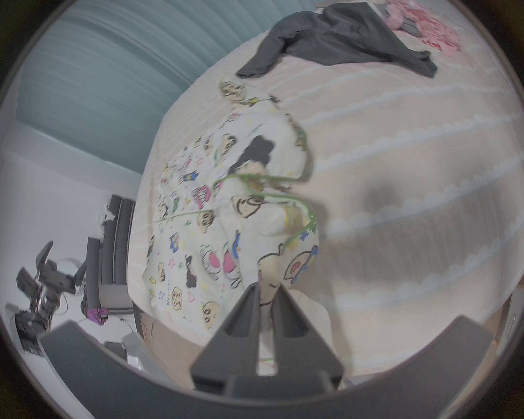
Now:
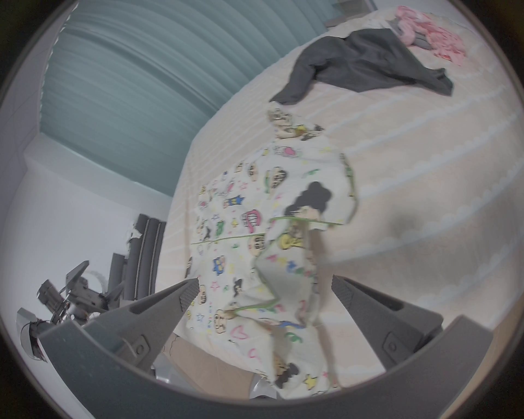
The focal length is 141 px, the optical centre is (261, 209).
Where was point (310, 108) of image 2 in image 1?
[273, 81]
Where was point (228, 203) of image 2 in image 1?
[182, 179]
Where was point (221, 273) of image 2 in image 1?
[176, 250]
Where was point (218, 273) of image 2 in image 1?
[174, 251]
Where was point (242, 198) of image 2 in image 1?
[197, 174]
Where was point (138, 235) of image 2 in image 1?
[112, 217]
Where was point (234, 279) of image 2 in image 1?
[185, 256]
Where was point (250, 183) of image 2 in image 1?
[205, 157]
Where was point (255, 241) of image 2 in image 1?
[204, 217]
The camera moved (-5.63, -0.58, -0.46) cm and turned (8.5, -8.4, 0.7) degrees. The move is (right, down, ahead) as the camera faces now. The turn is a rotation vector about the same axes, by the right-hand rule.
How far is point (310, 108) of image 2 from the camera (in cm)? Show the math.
Match in image 1: (273, 81)
Lens distortion: too large to triangulate
Depth by eye ≈ 29.8 cm
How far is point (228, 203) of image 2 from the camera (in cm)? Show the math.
Match in image 1: (182, 179)
Lens distortion: too large to triangulate
Depth by eye ≈ 35.1 cm
